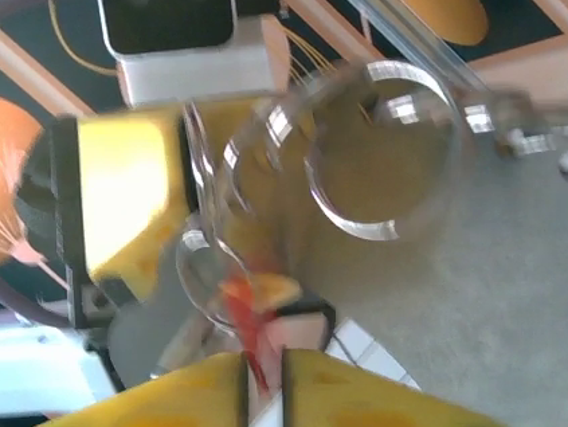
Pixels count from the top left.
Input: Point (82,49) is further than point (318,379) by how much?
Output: Roughly 65.4cm.
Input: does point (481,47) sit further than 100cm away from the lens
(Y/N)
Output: N.
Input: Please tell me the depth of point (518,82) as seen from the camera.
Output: Roughly 71.9cm.
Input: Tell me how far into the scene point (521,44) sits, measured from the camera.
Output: Roughly 64.4cm.
